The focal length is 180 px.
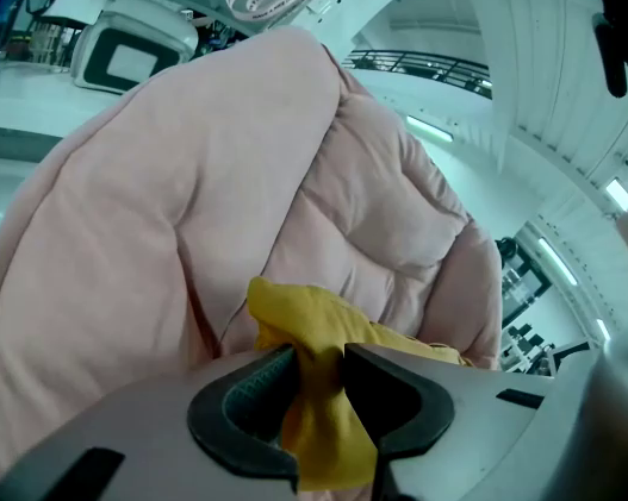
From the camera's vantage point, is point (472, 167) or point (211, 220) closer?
point (211, 220)

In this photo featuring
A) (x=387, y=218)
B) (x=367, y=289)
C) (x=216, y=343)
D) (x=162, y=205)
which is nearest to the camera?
(x=162, y=205)

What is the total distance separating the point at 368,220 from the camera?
255mm

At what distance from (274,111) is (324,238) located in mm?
157

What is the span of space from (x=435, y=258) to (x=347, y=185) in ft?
0.784

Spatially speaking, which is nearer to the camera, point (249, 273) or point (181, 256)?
point (181, 256)

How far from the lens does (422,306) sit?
326 millimetres

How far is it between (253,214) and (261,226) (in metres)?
0.018

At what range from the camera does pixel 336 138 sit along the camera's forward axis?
0.217 metres

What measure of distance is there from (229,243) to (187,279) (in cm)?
4.5

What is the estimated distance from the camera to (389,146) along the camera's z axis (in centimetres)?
22.4

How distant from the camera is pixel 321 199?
0.227 metres

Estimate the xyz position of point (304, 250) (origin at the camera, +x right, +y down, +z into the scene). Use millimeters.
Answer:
(-12, 0, 226)

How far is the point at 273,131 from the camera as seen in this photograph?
0.143 meters

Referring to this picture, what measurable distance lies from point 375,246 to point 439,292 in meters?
0.199

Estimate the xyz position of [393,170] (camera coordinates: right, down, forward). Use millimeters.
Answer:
(114, -115, 235)

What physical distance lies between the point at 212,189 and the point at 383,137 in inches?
8.94

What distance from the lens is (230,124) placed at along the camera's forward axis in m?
0.108

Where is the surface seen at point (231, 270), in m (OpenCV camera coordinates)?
(-0.076, 0.018, 0.157)

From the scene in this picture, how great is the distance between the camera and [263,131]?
0.443 feet

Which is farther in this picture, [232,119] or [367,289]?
[367,289]

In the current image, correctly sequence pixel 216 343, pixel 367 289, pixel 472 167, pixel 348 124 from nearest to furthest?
pixel 216 343, pixel 348 124, pixel 367 289, pixel 472 167

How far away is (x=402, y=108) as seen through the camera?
3.496 metres
